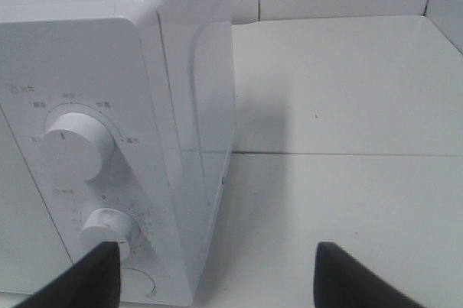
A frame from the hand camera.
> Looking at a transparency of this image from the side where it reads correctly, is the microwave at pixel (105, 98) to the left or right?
left
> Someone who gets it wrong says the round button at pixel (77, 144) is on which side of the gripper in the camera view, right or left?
right
